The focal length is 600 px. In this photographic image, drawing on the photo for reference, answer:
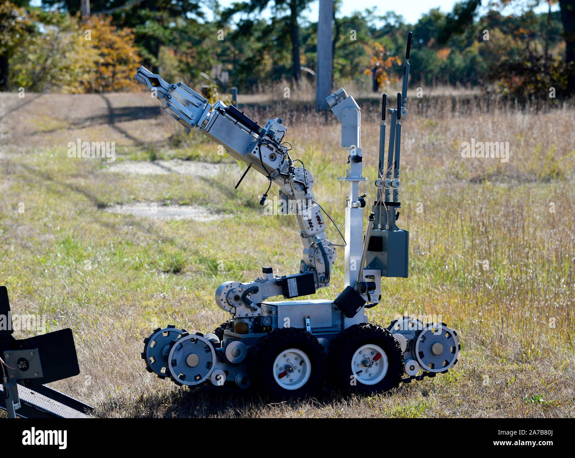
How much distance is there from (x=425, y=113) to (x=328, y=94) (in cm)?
419

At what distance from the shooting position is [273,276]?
4359mm

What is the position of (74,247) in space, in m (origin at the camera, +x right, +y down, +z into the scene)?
(-2.98, 0.26, 8.34)

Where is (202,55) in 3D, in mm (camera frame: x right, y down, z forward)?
(-4904, -10013, 34281)

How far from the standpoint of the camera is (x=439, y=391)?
4504mm

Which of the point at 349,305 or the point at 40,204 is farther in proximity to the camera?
the point at 40,204

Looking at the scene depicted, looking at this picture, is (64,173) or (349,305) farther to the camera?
(64,173)

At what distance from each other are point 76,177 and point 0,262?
5.74 meters

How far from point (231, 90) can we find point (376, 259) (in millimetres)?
11677

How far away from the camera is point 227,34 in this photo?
135 feet

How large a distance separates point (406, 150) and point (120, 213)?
6414 mm

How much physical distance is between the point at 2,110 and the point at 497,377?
63.4ft

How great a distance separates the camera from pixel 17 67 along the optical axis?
26.8 m

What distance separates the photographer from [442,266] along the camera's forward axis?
7293 millimetres

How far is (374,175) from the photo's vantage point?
11.8 m

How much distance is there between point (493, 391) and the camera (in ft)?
14.8

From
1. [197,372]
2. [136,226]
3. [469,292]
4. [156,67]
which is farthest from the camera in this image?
[156,67]

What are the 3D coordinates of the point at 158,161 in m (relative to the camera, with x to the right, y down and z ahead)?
(-3.33, -1.75, 15.37)

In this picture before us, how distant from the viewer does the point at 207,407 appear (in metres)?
4.19

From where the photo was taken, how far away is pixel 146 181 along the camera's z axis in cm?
1301

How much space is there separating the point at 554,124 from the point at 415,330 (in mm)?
11290

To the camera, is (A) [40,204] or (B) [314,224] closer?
(B) [314,224]

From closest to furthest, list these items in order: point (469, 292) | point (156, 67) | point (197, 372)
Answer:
point (197, 372)
point (469, 292)
point (156, 67)
